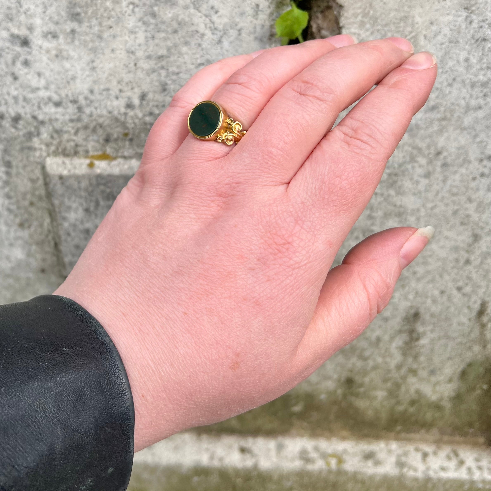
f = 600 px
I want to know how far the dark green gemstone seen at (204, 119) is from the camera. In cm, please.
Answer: 20.9
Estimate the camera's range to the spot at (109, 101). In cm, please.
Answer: 26.3
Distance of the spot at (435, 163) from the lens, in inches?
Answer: 10.5
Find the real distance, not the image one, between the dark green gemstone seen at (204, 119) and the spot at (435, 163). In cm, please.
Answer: 11.4
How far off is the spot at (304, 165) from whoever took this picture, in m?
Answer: 0.203
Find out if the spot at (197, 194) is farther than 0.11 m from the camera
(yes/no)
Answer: Yes.
